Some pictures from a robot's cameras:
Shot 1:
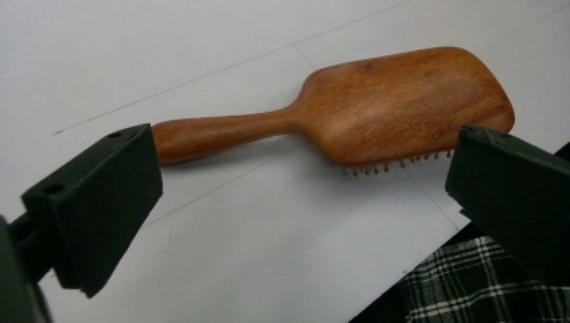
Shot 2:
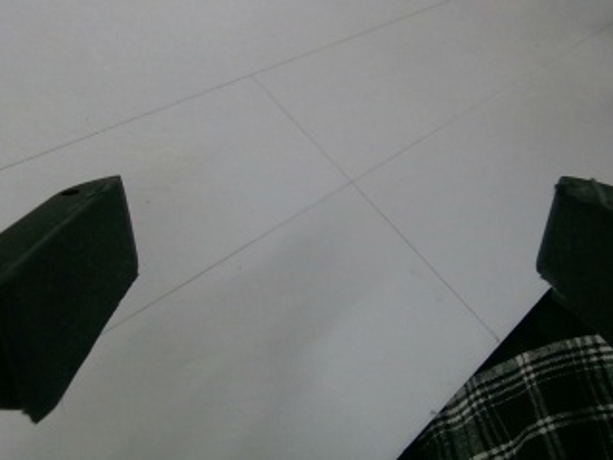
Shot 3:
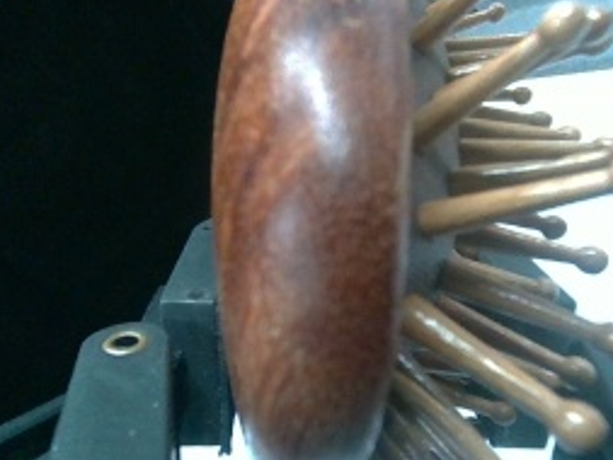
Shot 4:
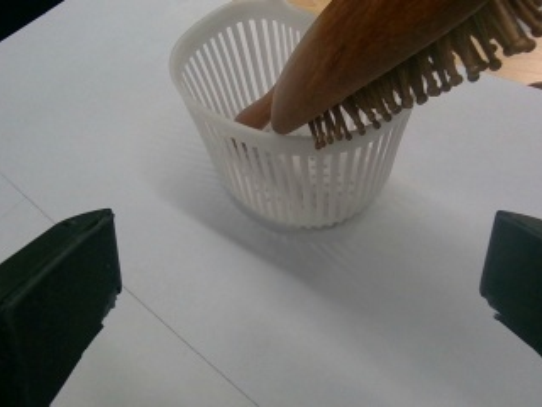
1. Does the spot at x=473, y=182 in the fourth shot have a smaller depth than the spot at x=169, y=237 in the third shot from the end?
no
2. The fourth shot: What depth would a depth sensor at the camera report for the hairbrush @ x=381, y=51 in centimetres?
9.7 cm
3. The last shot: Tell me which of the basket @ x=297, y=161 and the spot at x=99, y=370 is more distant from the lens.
the spot at x=99, y=370
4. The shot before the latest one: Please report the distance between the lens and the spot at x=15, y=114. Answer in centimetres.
105.3 cm
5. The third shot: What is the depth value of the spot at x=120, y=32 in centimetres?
113.8 cm
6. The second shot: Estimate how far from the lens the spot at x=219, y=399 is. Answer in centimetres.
15.9 cm
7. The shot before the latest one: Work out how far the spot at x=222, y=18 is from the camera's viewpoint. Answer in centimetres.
127.9 cm
